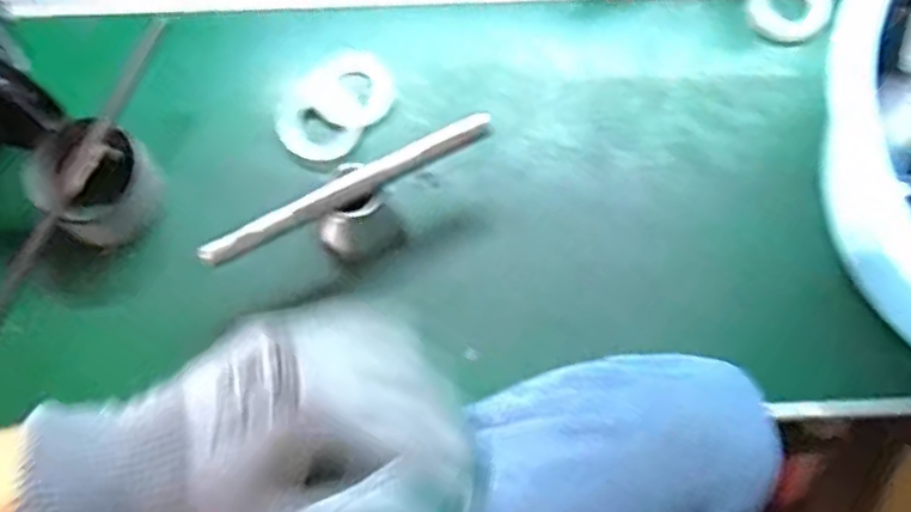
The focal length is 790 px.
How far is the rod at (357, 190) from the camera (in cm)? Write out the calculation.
Edges: (201, 261), (490, 118)
Actual size ≈ 20.9 cm
Size in pixels = √((490 − 201)² + (261 − 118)²) = 322 px
Distance = focal length × actual size ÷ size in pixels = 790 × 20.9 ÷ 322 = 51.3 cm
